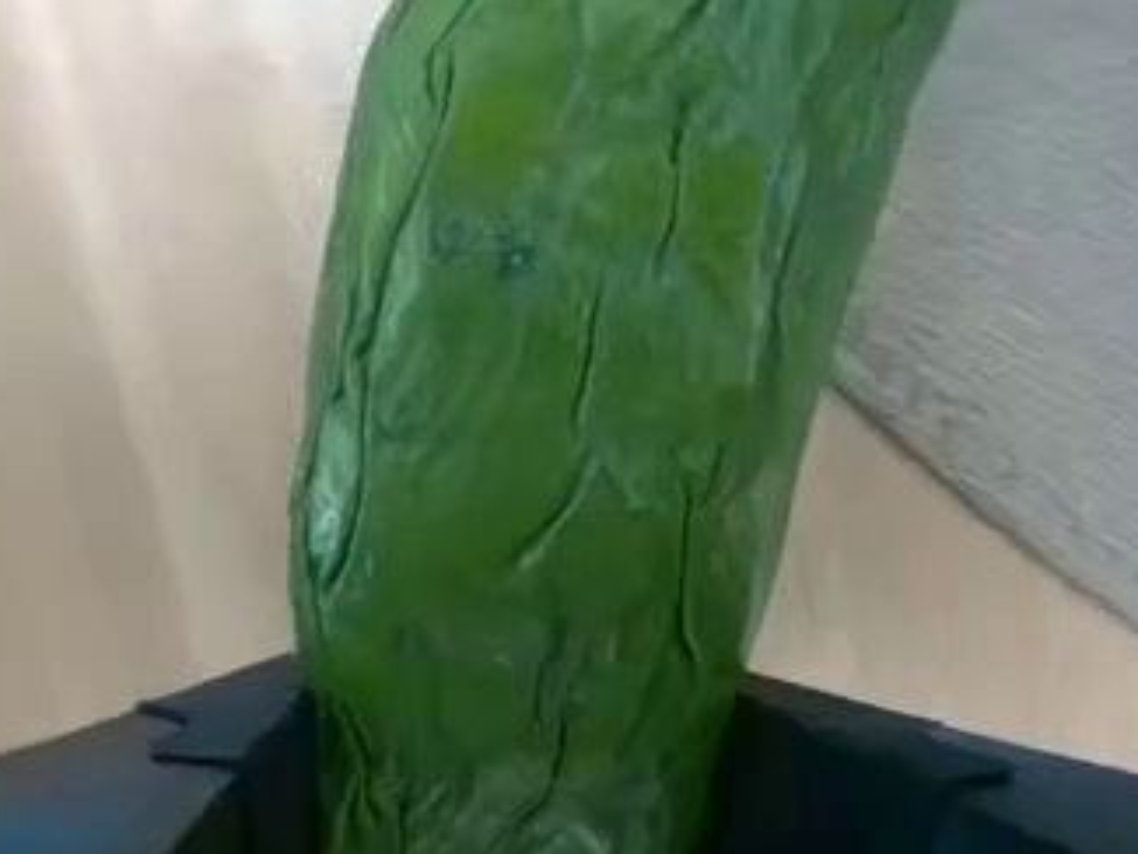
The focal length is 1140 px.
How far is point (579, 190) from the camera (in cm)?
7.3
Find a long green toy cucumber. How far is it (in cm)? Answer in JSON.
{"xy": [660, 36], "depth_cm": 7.0}
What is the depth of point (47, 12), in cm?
10.5
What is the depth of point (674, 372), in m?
0.08
